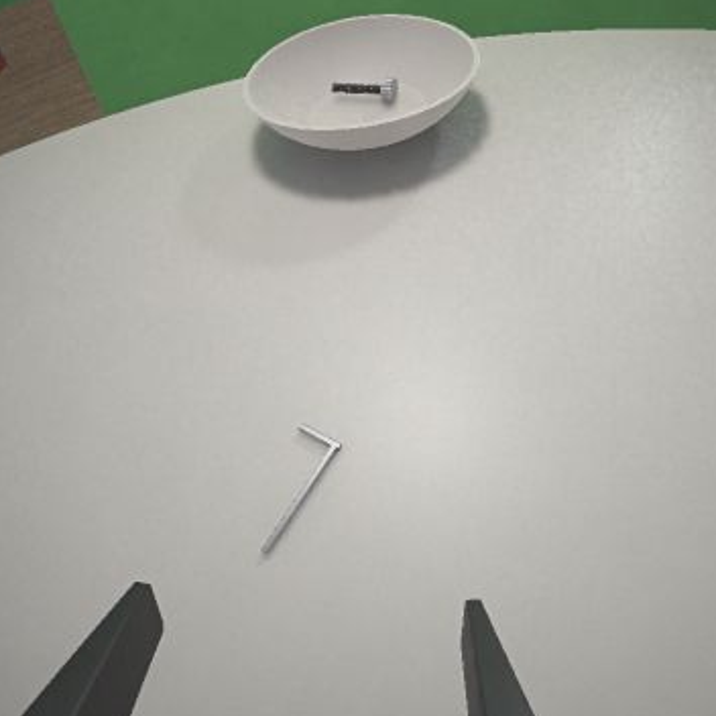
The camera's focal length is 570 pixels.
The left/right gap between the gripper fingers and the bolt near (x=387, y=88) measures 0.012 m to the right.
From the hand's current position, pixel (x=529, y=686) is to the right.
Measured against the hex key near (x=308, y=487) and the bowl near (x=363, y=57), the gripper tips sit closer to the hex key.
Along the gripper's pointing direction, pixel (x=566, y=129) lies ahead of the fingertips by 0.222 m.
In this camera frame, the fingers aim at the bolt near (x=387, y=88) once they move up.
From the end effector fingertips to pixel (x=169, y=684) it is 0.093 m.
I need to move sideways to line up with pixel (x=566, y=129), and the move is 0.107 m to the right.
